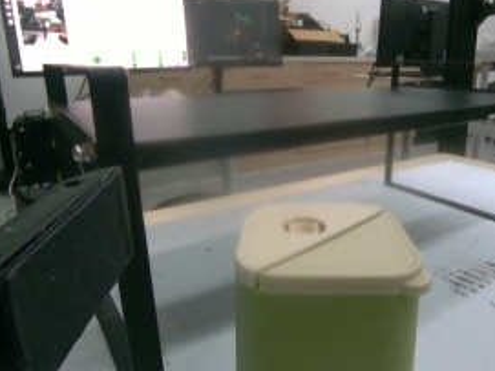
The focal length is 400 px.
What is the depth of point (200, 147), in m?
0.190
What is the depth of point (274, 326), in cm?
11.9
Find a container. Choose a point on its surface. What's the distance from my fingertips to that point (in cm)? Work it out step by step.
Where the fingertips would meet: at (315, 178), depth ≈ 11.4 cm
Container: at (329, 284), depth ≈ 11.5 cm
Ahead = object depth - fingertip depth = 11.5 - 11.4 = 0.1 cm
Right of the fingertips ≈ 0.4 cm
Down from the fingertips ≈ 3.1 cm
Distance = √(ahead² + right² + down²) = √(0.1² + 0.4² + 3.1²) = 3.1 cm
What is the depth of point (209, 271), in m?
0.358
